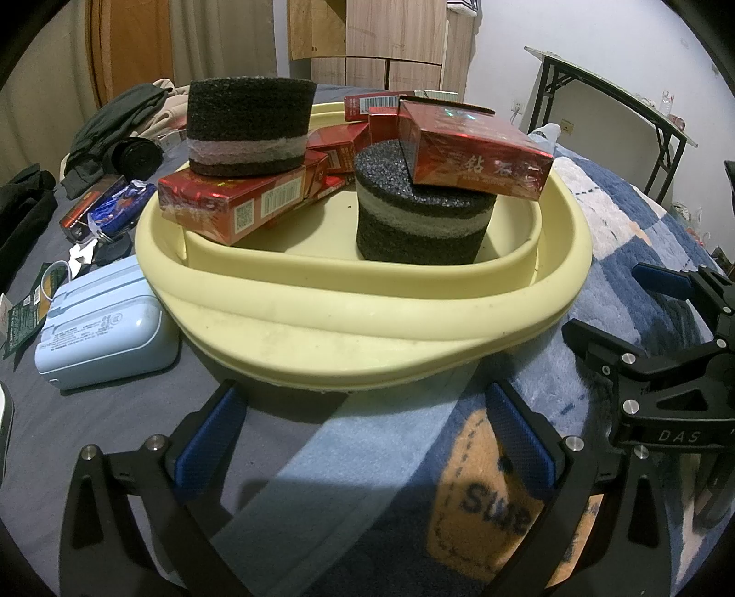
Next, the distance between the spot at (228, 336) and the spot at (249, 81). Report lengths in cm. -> 10.0 cm
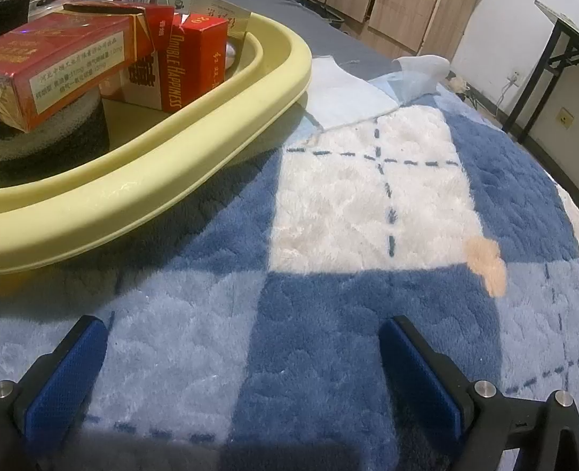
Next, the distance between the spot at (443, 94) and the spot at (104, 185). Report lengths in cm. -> 28.2 cm
